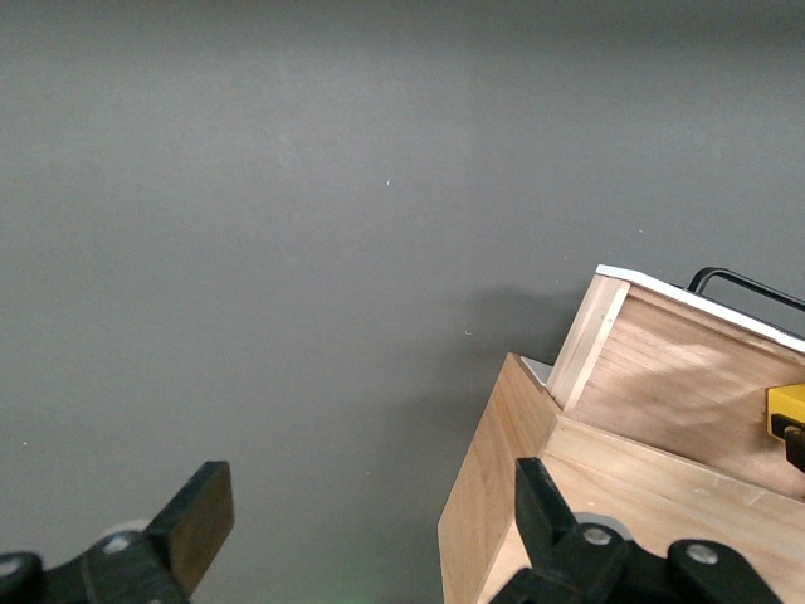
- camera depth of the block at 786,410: 43.2 cm
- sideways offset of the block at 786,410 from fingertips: 35.0 cm right
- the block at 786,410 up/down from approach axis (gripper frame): 5.4 cm down
